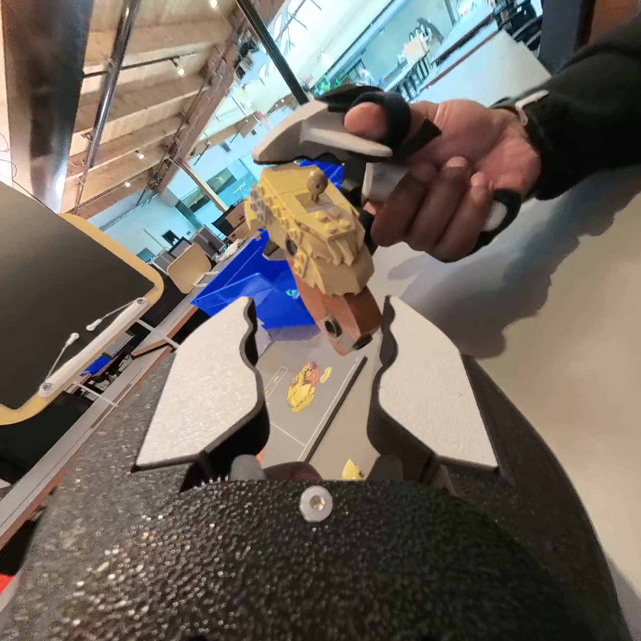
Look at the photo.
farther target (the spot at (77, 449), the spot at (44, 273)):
spot at (77, 449)
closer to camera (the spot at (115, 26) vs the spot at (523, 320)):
spot at (523, 320)
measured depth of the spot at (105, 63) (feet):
11
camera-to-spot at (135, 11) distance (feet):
9
